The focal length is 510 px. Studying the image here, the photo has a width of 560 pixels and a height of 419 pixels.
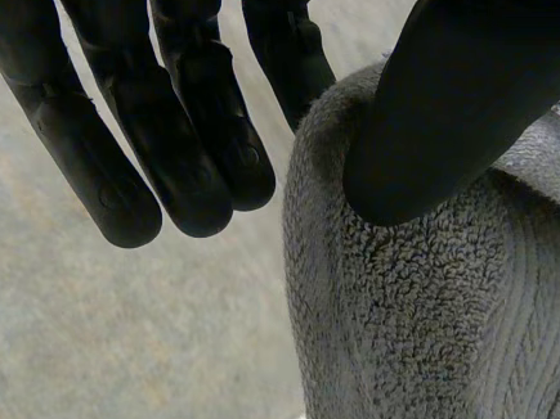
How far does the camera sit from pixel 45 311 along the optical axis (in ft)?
2.024

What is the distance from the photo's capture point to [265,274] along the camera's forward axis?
2.292ft

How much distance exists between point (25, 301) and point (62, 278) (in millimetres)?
53

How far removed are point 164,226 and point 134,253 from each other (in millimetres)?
52

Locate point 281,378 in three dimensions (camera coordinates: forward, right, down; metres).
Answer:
(0.701, 0.001, 0.240)

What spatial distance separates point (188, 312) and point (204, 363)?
73 mm

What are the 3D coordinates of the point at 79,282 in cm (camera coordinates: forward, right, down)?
(63.0, -25.7, 9.3)

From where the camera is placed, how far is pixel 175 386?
2.161ft

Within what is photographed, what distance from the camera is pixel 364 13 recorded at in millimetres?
770

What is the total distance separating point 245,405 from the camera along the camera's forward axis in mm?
685

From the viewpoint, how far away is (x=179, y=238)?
666 mm

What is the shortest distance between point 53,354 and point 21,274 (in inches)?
4.29

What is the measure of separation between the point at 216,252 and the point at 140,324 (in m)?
0.138

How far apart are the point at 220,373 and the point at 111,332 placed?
157 mm

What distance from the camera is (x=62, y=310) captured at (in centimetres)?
62.3

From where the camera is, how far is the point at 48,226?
0.622 metres

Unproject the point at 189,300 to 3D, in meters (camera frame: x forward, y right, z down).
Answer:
(0.668, -0.121, 0.122)

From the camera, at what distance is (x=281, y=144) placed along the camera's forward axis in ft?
2.308
